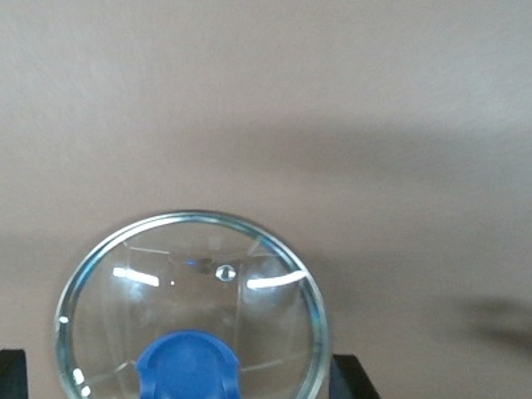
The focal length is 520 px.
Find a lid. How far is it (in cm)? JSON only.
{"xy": [158, 371], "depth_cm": 28.0}
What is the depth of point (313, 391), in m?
0.33
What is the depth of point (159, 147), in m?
0.31
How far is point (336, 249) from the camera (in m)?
0.33
